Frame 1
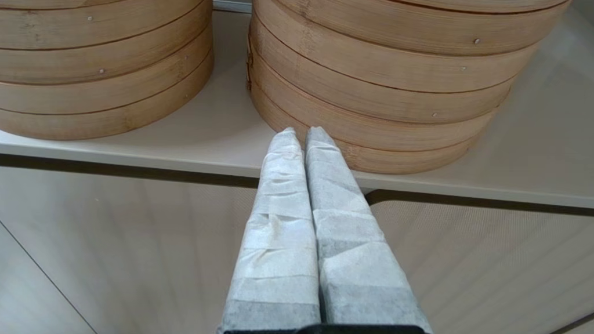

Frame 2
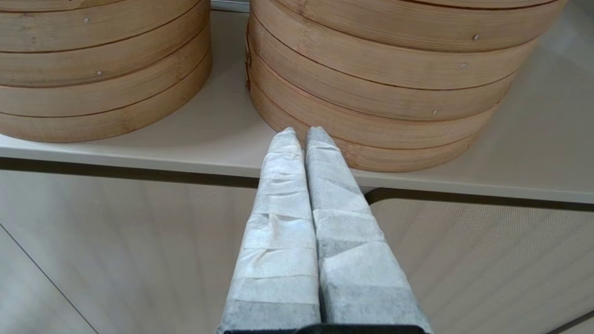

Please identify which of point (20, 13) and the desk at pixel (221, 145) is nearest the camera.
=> point (20, 13)
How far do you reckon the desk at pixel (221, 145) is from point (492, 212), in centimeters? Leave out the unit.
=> 21.4
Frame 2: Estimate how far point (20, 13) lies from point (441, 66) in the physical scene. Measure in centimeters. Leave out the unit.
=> 26.4
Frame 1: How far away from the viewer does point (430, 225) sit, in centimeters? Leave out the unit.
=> 30.5
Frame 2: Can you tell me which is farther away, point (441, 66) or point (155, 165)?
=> point (155, 165)
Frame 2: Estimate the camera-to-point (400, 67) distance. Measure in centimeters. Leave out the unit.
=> 22.0
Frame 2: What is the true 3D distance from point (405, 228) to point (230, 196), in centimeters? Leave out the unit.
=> 14.2
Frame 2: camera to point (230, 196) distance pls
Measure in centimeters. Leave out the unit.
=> 30.1
